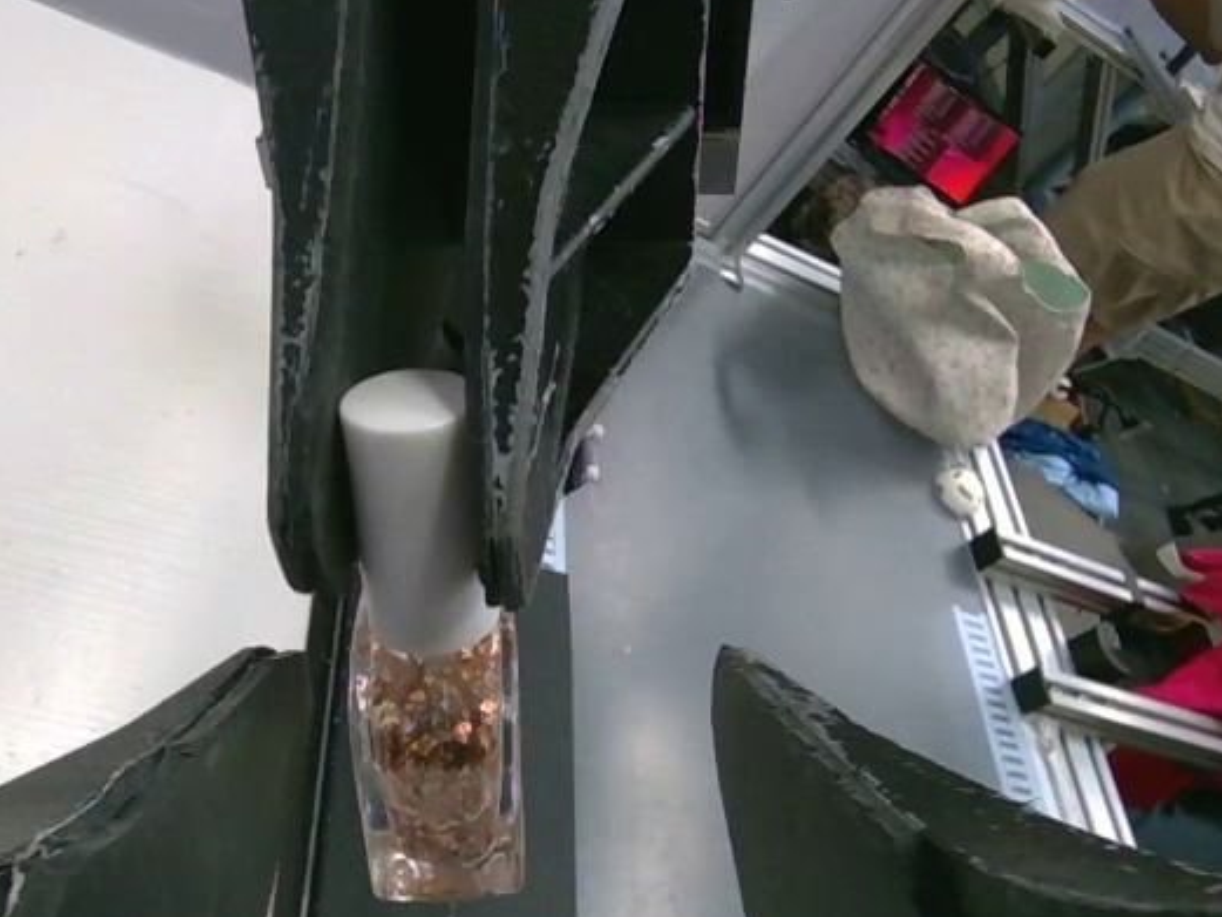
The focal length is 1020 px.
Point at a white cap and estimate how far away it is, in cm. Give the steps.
Position in the image: (406, 432)
Edges: (396, 371), (439, 654)
Apparent span = √((439 − 396)² + (654 − 371)²) = 286 px
Physical span ≈ 3.3 cm
Depth = focal length × physical span ÷ apparent span = 1020 × 3.3 ÷ 286 = 11.8 cm
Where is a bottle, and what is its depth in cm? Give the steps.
Position in the image: (435, 671)
Edges: (351, 639), (513, 633)
Apparent span = √((513 − 351)² + (639 − 633)²) = 162 px
Physical span ≈ 2.0 cm
Depth = focal length × physical span ÷ apparent span = 1020 × 2.0 ÷ 162 = 12.6 cm
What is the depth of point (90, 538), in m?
0.474
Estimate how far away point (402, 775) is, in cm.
12.5
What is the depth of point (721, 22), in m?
0.157
